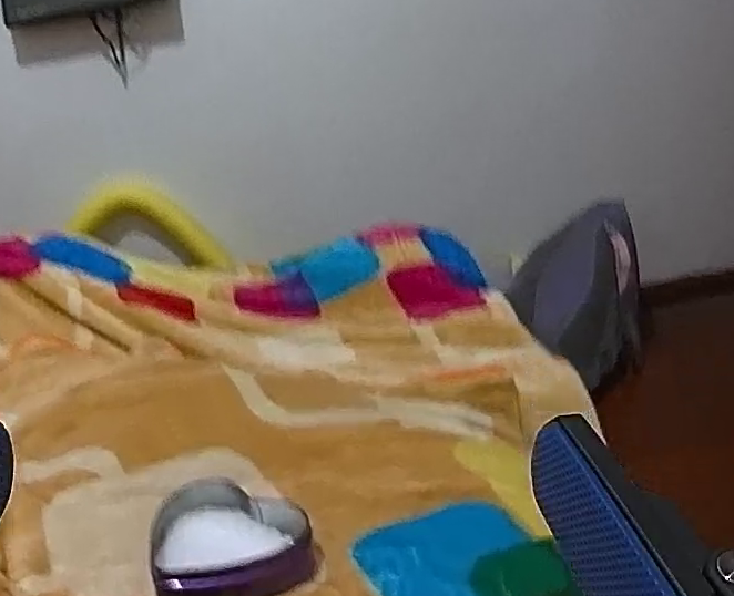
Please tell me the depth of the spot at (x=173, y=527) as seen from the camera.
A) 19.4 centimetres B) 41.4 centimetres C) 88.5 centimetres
B
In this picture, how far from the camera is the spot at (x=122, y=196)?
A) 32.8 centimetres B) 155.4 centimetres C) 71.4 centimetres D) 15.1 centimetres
B
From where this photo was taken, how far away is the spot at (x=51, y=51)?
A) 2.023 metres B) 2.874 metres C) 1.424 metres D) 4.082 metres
C
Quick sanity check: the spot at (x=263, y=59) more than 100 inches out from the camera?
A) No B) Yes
A
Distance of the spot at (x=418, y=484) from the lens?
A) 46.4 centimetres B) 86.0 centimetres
A
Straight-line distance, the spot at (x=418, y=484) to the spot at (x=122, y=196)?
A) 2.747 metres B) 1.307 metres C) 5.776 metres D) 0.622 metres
B
